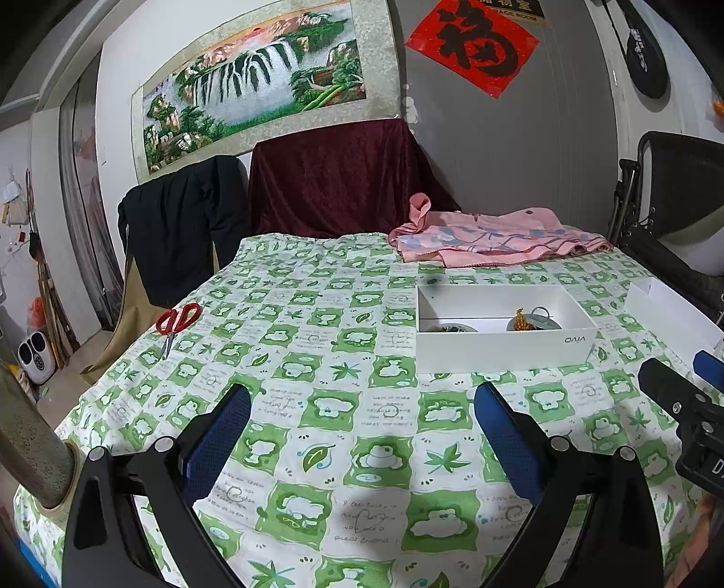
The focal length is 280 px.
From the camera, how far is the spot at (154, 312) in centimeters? 81.5 cm
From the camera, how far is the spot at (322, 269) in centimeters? 50.8 cm
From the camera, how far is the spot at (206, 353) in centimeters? 30.2 cm
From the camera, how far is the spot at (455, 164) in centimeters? 72.9 cm
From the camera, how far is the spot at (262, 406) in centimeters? 22.6 cm
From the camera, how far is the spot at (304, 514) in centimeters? 13.8 cm
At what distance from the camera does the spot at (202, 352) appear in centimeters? 30.5 cm
